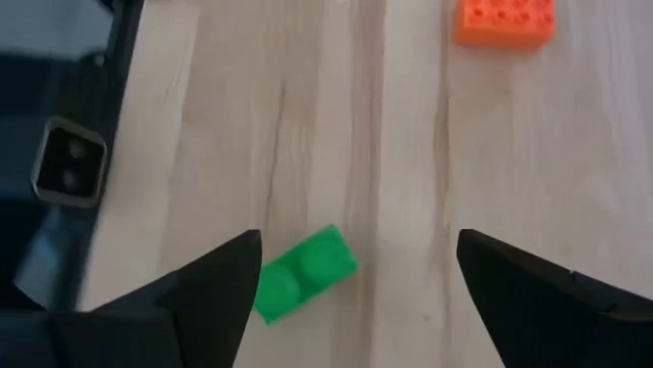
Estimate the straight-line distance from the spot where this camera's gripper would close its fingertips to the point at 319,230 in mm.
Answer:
107

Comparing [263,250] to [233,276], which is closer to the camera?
[233,276]

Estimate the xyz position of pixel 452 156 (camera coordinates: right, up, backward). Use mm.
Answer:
(84, 19, -222)

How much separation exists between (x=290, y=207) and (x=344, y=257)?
0.057 m

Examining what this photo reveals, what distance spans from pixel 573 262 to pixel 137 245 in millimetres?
283

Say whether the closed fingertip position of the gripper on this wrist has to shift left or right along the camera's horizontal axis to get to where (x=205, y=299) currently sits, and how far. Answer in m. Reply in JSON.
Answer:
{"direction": "left", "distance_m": 0.036}

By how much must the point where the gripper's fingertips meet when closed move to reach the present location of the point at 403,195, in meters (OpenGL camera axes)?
(0.039, 0.012, -0.109)

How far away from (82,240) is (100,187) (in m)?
0.037

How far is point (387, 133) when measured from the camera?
22.6 cm

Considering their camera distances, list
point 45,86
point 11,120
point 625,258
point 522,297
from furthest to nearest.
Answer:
point 45,86 → point 625,258 → point 11,120 → point 522,297

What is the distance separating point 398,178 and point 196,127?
14.4 cm

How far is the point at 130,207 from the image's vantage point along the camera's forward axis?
221mm

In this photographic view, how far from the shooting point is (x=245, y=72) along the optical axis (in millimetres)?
237

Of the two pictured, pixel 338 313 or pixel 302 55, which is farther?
pixel 302 55

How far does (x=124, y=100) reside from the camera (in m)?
0.236

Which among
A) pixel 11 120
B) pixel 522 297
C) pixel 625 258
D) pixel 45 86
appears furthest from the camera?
pixel 45 86

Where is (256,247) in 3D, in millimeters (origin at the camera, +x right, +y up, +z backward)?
(-22, -19, -100)

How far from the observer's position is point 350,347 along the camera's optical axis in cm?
20.0

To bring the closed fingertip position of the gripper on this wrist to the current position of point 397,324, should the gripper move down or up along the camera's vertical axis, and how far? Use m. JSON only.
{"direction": "down", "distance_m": 0.067}

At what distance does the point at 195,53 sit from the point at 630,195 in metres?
0.316

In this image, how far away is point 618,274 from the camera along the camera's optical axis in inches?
8.12

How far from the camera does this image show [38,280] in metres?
0.212

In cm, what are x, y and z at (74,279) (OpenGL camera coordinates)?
(-16.5, -6.1, -21.2)

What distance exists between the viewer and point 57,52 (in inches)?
9.62

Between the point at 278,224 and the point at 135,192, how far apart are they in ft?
0.331

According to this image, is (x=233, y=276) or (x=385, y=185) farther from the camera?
(x=385, y=185)

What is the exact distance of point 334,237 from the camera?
0.183m
